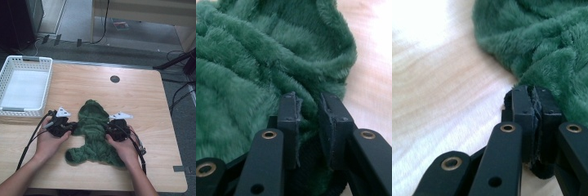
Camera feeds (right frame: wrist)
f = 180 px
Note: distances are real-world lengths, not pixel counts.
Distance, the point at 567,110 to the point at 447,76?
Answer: 8.1cm.
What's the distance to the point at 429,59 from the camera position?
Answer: 13.1cm.
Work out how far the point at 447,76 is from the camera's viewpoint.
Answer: 12.6cm.
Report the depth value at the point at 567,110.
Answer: 9.2cm.
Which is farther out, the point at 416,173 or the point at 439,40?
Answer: The point at 439,40.
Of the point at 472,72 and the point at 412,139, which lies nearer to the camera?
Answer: The point at 412,139.
